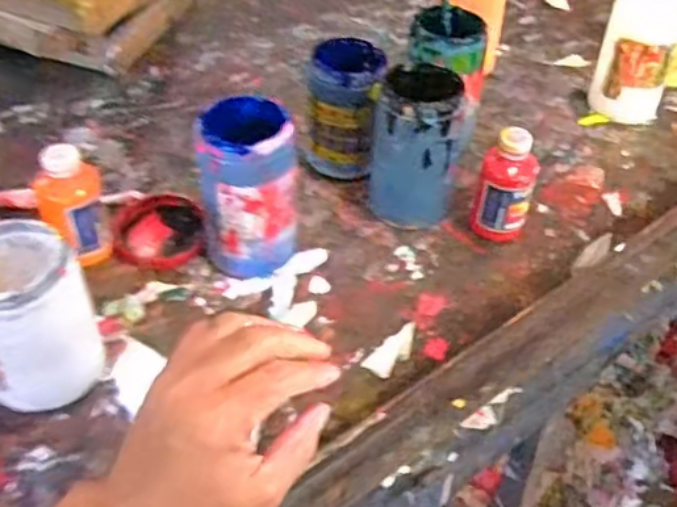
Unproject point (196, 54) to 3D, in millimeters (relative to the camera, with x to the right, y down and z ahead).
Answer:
(-220, -311, 1206)

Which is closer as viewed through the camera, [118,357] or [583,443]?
[118,357]

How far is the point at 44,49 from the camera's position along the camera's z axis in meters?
1.108

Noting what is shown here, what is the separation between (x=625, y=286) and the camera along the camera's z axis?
0.841 meters

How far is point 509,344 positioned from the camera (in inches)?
29.74

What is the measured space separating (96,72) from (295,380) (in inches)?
31.63

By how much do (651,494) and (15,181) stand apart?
145.7 cm

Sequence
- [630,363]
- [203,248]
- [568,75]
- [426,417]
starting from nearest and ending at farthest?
[426,417], [203,248], [568,75], [630,363]

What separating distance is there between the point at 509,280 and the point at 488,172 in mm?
120

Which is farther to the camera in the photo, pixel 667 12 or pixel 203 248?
pixel 667 12

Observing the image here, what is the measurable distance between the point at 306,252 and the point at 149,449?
0.424m

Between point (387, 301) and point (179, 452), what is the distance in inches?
15.89

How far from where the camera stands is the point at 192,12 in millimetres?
1281

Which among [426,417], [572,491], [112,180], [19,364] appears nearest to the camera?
[19,364]

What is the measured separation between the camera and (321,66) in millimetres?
884

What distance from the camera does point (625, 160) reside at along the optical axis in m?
0.998

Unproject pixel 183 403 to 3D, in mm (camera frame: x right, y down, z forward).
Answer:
(-83, 81, 432)

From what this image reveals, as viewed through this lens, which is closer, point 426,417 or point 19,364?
point 19,364

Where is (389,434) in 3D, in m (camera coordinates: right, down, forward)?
(0.046, 0.158, 0.687)

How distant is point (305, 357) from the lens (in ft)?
1.553

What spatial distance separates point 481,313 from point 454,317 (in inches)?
1.24

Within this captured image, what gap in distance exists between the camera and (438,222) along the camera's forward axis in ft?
2.945

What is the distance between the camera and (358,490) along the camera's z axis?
662 mm
